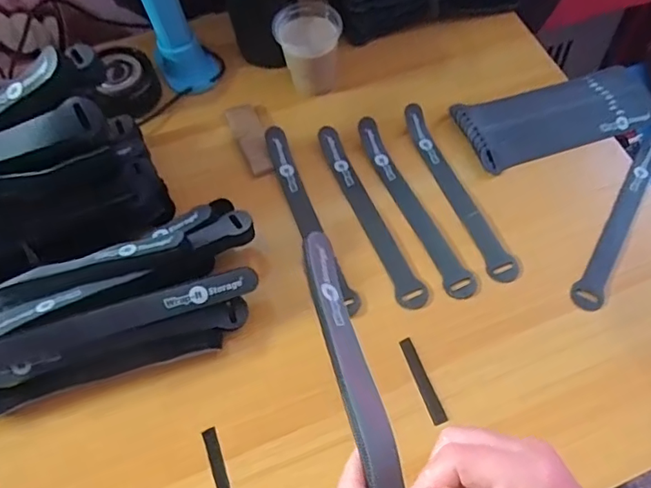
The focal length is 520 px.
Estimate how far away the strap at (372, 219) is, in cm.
47.4
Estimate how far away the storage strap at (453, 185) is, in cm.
48.4
